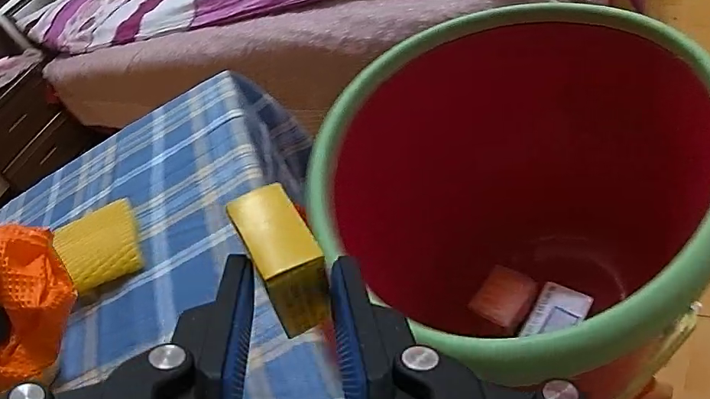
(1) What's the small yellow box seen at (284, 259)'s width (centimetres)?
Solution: Approx. 1.6cm
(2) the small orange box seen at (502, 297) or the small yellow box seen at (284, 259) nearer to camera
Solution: The small yellow box
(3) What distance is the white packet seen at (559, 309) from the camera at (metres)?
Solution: Approx. 0.339m
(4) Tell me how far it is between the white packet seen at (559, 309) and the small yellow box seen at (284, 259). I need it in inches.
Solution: Approx. 13.5in
